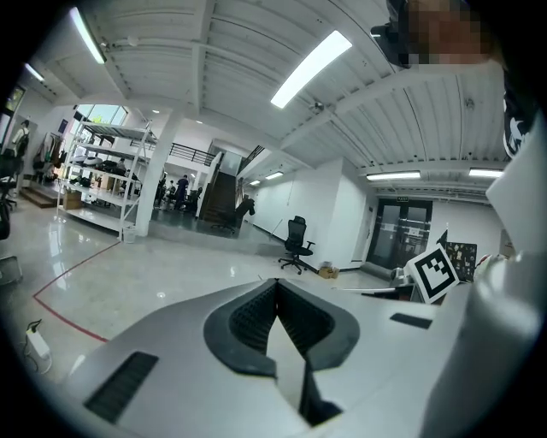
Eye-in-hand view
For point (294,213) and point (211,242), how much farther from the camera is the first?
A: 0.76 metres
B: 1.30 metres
B
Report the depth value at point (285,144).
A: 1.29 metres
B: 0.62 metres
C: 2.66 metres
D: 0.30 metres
C
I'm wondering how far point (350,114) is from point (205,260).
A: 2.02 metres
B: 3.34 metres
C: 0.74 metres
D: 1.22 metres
B
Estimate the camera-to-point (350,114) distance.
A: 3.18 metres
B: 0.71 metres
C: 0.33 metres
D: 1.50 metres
D
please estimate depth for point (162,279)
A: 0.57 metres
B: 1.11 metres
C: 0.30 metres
B
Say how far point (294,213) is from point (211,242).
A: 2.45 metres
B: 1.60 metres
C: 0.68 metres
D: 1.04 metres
A
